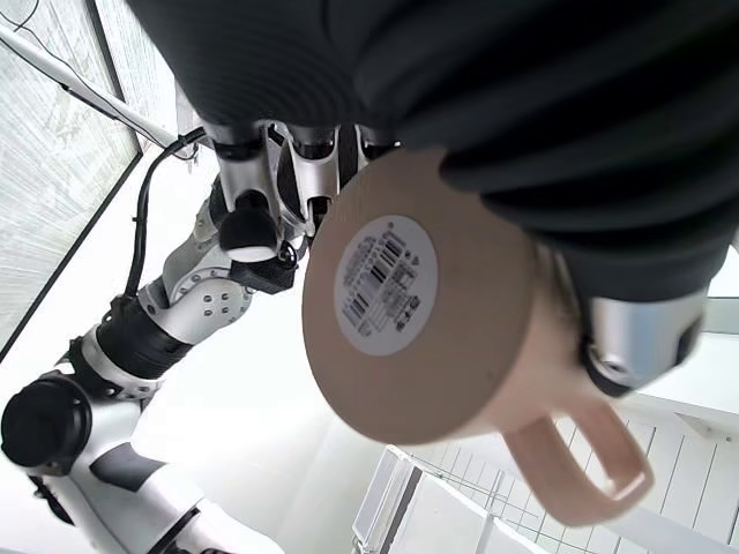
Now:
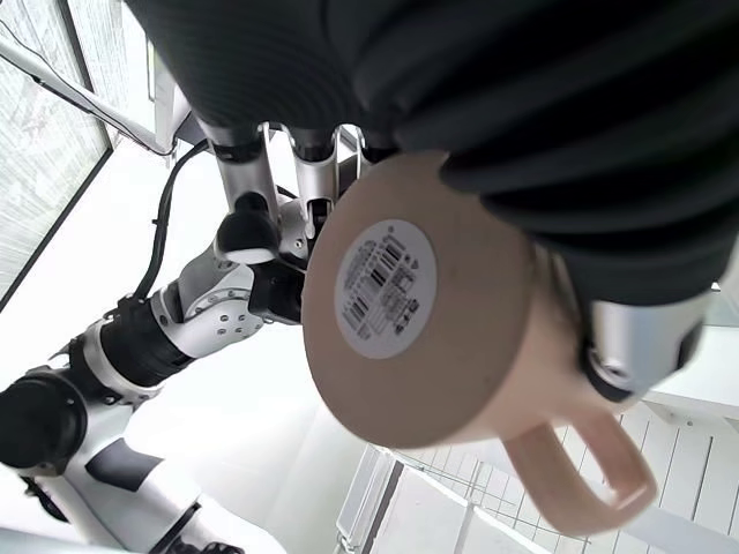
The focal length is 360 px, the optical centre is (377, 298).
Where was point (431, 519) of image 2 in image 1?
[448, 529]
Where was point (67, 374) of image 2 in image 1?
[74, 376]
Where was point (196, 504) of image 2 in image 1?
[195, 509]
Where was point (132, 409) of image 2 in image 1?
[138, 409]
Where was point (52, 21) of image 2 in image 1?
[83, 30]
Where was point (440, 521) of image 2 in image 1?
[458, 531]
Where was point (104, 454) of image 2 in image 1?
[109, 455]
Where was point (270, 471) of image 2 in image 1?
[289, 471]
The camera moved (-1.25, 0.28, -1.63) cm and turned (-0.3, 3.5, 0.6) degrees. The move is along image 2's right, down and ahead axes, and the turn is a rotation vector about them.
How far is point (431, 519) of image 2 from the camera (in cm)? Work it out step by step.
Same point in image 1: (448, 529)
Lens distortion: small
Corrected for the turn = (448, 529) rotated by (0.3, -3.5, -0.6) degrees = (428, 523)
Disparity in y = 523 - 519 = 4 px, too small to triangulate
Depth by eye ≈ 123.5 cm
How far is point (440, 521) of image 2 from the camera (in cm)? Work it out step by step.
Same point in image 1: (458, 531)
Lens distortion: small
Corrected for the turn = (458, 531) rotated by (0.3, -3.5, -0.6) degrees = (437, 525)
Disparity in y = 525 - 521 = 4 px, too small to triangulate
Depth by eye ≈ 121.5 cm
